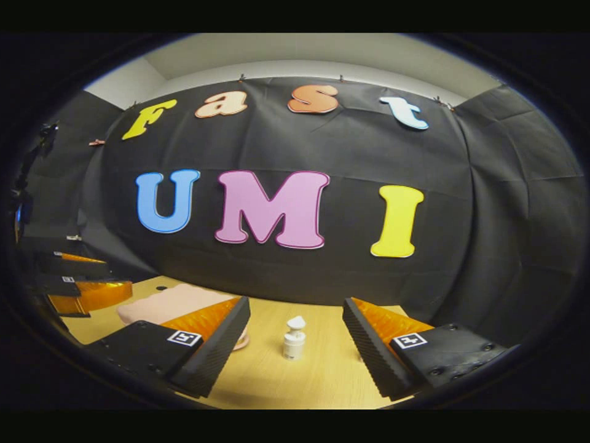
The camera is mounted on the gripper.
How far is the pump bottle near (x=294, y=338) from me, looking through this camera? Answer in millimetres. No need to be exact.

Around 307 millimetres.

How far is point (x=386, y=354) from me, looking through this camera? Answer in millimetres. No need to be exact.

Around 62 millimetres.

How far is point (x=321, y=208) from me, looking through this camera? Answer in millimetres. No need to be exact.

Around 587 millimetres.

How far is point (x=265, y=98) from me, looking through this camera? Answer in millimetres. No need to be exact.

Around 617 millimetres.

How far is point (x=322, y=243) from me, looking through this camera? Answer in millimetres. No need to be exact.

Around 591 millimetres.

